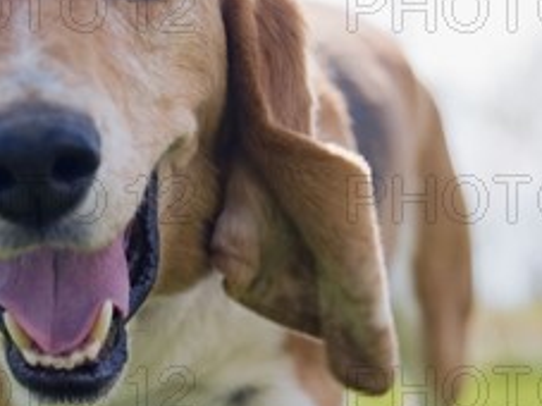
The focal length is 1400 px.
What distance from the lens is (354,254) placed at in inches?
125

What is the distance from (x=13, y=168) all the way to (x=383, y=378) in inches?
51.2

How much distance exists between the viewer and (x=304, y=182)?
10.3 ft

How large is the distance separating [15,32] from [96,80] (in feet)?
0.64

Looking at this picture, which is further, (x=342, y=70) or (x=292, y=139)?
(x=342, y=70)

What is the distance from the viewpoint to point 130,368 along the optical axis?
328 centimetres

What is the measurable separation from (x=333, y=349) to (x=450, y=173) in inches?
85.7

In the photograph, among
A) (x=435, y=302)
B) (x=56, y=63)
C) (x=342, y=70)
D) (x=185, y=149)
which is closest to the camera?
(x=56, y=63)

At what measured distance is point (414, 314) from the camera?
17.0ft

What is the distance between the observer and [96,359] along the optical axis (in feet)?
8.85

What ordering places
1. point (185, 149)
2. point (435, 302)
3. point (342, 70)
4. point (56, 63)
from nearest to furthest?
point (56, 63)
point (185, 149)
point (342, 70)
point (435, 302)

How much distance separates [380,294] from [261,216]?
324 millimetres

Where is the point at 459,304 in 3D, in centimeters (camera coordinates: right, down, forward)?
(71, 39, 544)

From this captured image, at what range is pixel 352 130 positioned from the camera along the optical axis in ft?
13.3

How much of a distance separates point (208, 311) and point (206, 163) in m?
0.40

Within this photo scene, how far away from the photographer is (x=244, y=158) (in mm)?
3215

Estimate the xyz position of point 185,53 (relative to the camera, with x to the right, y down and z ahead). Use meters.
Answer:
(-0.18, -0.32, 2.98)

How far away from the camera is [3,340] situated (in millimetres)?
2851

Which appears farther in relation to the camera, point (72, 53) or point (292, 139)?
point (292, 139)

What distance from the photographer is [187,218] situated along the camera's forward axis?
10.4 ft

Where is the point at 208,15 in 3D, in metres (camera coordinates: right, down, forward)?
(-0.14, -0.41, 3.09)

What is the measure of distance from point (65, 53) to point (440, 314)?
294 centimetres
